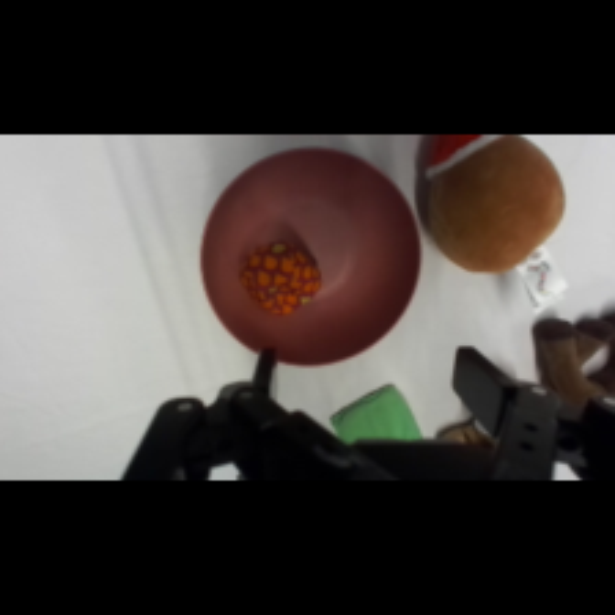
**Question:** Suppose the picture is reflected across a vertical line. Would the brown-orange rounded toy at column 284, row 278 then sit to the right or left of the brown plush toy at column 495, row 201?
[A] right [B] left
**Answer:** A

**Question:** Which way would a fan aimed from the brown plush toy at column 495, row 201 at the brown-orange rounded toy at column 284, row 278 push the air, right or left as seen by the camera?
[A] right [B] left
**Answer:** B

